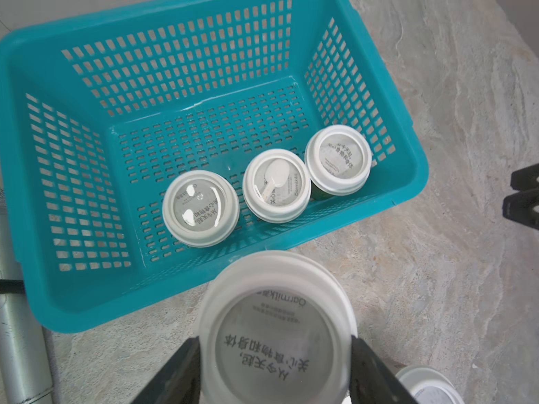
**Question:** A vertical partition drawn in the image halfway between the yogurt cup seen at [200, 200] and the grey microphone splits the picture in two. Which part holds the grey microphone: left or right?
**Answer:** Left

**Question:** Which side of the yogurt cup, left or right from the camera's view, can a gripper come in from sideways with no risk of bumping the grey microphone?
**Answer:** Right

**Question:** Which side of the photo, top or bottom, should a crop start from so that the grey microphone disappears before the yogurt cup?
**Answer:** Bottom

